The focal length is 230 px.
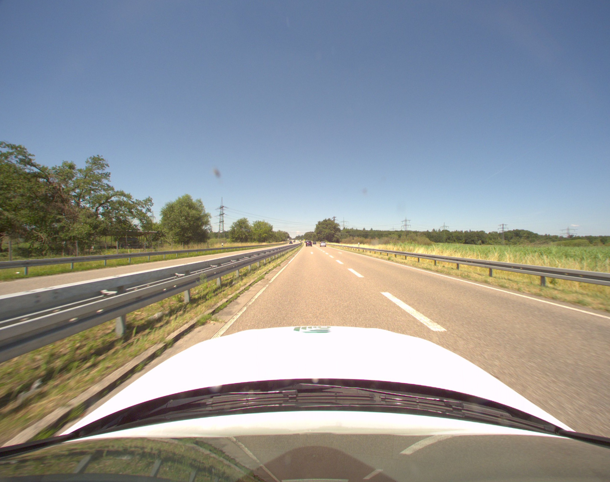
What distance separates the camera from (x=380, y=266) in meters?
13.7

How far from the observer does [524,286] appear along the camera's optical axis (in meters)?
7.15

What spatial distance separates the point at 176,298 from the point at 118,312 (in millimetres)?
2719

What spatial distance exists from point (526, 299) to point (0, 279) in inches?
726

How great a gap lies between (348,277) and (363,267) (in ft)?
12.8

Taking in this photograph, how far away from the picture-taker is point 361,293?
660cm

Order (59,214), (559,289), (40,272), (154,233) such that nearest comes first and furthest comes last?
(559,289) < (40,272) < (59,214) < (154,233)

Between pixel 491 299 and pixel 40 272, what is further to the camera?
pixel 40 272

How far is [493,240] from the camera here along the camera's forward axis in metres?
53.5

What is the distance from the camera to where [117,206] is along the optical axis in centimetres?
3429

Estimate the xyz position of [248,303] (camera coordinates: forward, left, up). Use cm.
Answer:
(566, 150, -156)

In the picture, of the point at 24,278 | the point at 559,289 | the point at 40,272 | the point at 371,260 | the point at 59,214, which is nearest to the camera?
the point at 559,289

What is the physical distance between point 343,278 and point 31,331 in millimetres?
8259

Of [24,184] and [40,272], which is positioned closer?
[40,272]

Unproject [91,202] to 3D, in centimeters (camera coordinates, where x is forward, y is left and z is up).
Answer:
(3359, 3209, 533)

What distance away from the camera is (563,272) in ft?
21.3

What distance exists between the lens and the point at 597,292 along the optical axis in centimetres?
654

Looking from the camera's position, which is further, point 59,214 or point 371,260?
point 59,214

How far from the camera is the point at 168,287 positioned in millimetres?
4460

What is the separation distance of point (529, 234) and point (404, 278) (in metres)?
51.6

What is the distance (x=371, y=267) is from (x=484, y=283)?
5741 mm

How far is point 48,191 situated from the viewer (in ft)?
97.0

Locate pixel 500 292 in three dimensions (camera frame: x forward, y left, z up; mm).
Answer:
(6629, -5569, -1521)
